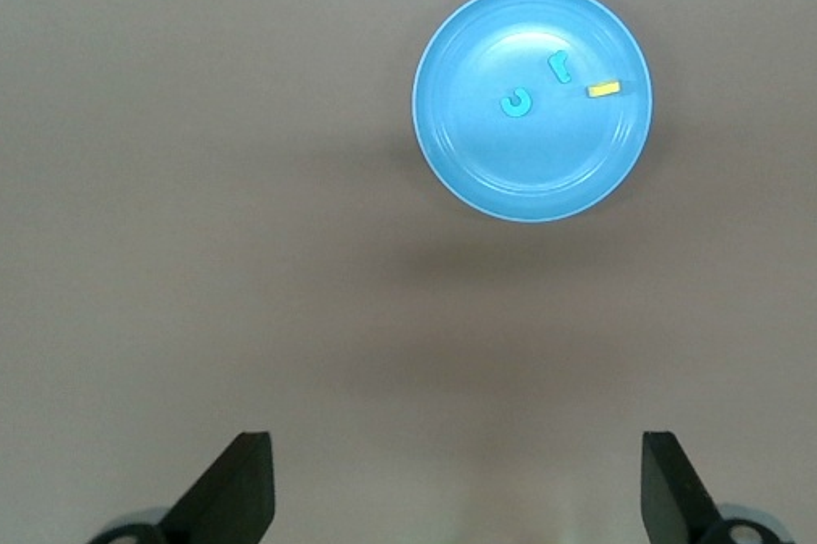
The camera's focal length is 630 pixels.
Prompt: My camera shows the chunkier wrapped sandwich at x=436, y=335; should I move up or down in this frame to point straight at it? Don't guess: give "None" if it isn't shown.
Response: None

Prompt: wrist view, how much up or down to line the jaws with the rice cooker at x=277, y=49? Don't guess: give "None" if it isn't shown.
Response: None

